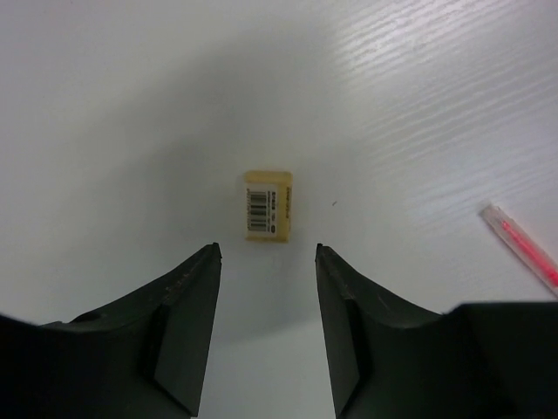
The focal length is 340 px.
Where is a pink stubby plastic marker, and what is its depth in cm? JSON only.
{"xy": [534, 257], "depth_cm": 16.9}
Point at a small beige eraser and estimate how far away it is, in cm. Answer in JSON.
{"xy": [268, 188], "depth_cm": 15.9}
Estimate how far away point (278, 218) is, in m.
0.164
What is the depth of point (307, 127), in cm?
15.8
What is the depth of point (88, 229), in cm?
18.9
